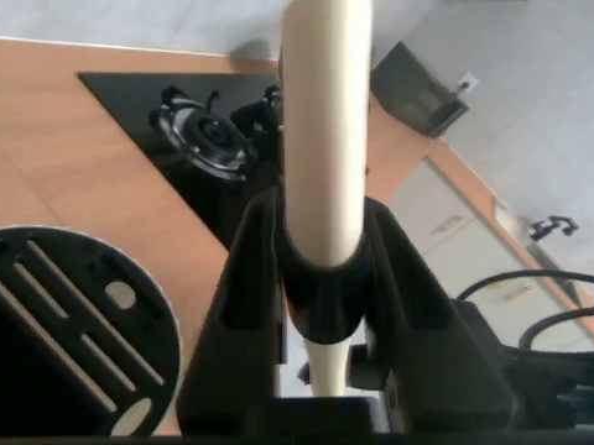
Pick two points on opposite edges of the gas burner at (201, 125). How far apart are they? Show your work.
Actual span: about 19.1 cm
Endpoints: (164, 90), (246, 167)
Span in pixels = sqrt((246 - 164)^2 + (167 - 90)^2) = 112 px
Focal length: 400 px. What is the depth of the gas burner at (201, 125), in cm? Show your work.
Distance = focal length * actual span / span in pixels = 400 * 19.1 / 112 = 68.2 cm
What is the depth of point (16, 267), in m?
0.21
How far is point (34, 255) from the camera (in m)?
0.22
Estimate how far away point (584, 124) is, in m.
1.40
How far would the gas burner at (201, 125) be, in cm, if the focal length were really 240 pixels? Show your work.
Distance = focal length * actual span / span in pixels = 240 * 19.1 / 112 = 40.9 cm
